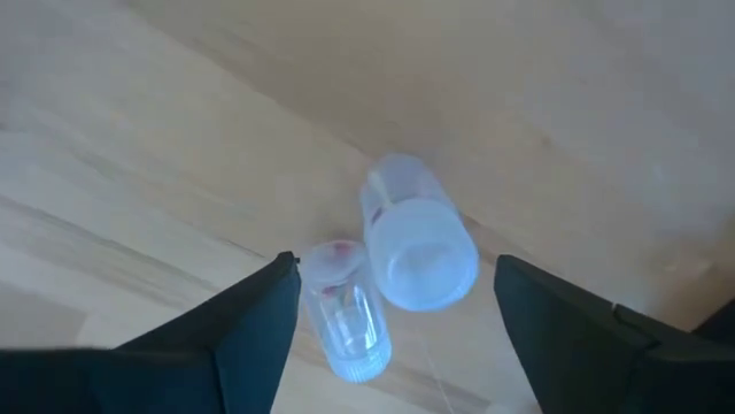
**What's the camera's distance to pixel column 126, row 209, in inches?**
6.1 in.

**Estimate how far pixel column 126, row 209 lies from pixel column 210, row 143 in the physical scene. Measure in inches.**
1.9 in.

**What's the straight distance from pixel column 563, row 198 over to pixel column 179, row 145, in inches?**
6.5 in.

**In this photo, does pixel column 221, row 192 lie less than 10 in from the point the shot was taken from?**
Yep.

**Compare the depth of pixel column 563, row 198 and pixel column 210, row 143. Which is farther?**
Pixel column 563, row 198.

**Estimate how far from the lens pixel column 179, row 145 is. Measure in inches.**
5.7 in.

